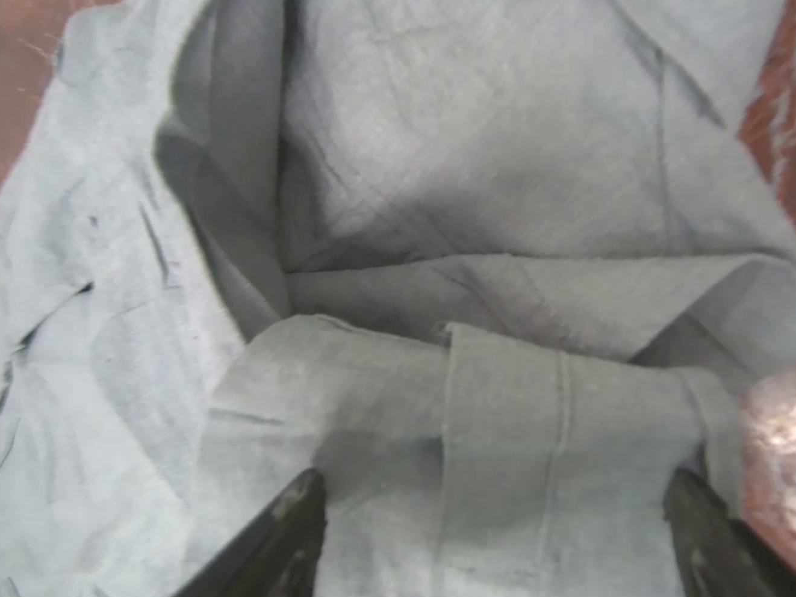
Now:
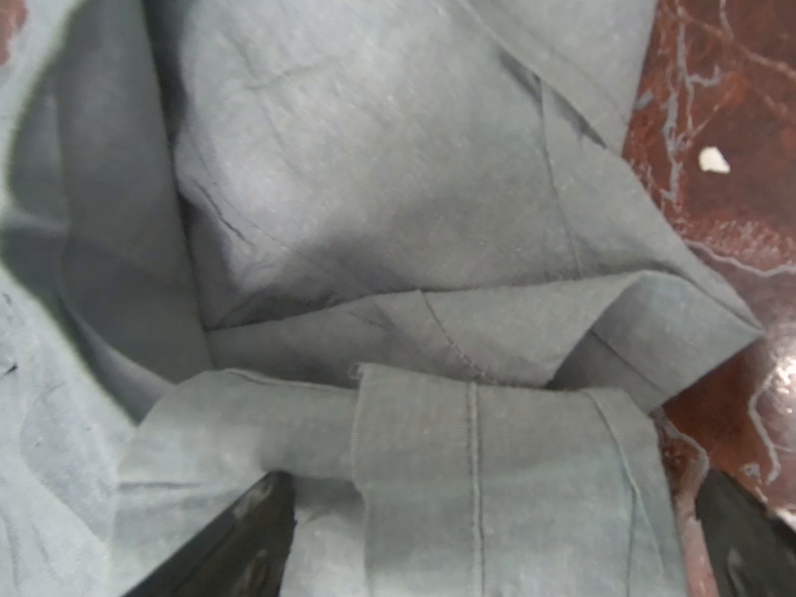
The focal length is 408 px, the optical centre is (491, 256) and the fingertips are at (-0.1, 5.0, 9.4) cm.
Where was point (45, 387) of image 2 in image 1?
[122, 307]
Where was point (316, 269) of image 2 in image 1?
[405, 223]
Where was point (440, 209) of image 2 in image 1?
[540, 176]
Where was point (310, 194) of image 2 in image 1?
[418, 146]
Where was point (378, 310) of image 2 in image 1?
[464, 268]
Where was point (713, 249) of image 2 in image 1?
out of view
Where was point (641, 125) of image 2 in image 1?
[751, 118]
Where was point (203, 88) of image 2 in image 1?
[326, 37]
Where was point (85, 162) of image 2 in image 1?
[226, 87]
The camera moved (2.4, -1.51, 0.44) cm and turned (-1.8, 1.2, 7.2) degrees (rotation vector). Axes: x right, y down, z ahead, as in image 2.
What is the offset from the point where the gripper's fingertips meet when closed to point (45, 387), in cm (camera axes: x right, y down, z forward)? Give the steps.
Match in image 1: (122, 307)
Lens distortion: small
Corrected for the turn = (122, 307) rotated by (1.8, -1.2, -7.2) degrees = (117, 342)
Parallax in x = 117 − 45 = 72 px
Pixels from centre = 117 − 491 = -374 px
Depth = (focal length × move right − pixels from centre × move ahead) ÷ parallax = (408 × 2.4 − (-374) × 0.44) ÷ 72 = (979.2 − (-164.56)) ÷ 72 = 1143.76 ÷ 72 = 15.9 cm
Right of the camera ≈ -17.4 cm
Down from the camera ≈ 4.8 cm
From the fingertips = (right, down, depth) − fingertips = (-17.4, 4.8, 15.9) − (-0.1, 5.0, 9.4) = (-17.3, -0.2, 6.5) cm
Between the fingers? no
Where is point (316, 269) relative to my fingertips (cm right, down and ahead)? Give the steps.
Match in image 1: (405, 223)
Lens distortion: small
Corrected for the turn = (405, 223) rotated by (1.8, -1.2, -7.2) degrees = (392, 222)
Parallax in x = 392 − 316 = 76 px
Pixels from centre = 392 − 491 = -99 px
Depth = (focal length × move right − pixels from centre × move ahead) ÷ parallax = (408 × 2.4 − (-99) × 0.44) ÷ 76 = (979.2 − (-43.56)) ÷ 76 = 1022.76 ÷ 76 = 13.5 cm
Right of the camera = (x − centre x) × depth ÷ focal length = (316 − 491) × 13.5 ÷ 408 = -5.8 cm
Down from the camera = (y − centre y) × depth ÷ focal length = (269 − 256) × 13.5 ÷ 408 = 0.4 cm
From the fingertips = (right, down, depth) − fingertips = (-5.8, 0.4, 13.5) − (-0.1, 5.0, 9.4) = (-5.7, -4.6, 4.1) cm
Between the fingers? no
